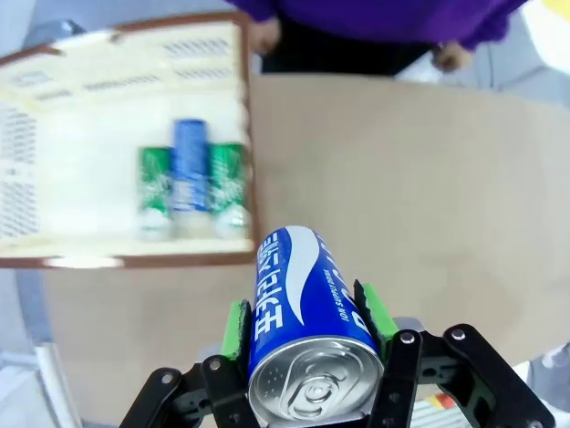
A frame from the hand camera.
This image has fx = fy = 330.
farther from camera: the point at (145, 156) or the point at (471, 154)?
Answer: The point at (471, 154).
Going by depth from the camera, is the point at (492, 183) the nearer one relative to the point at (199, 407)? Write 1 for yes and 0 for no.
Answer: 0
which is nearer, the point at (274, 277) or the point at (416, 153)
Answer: The point at (274, 277).
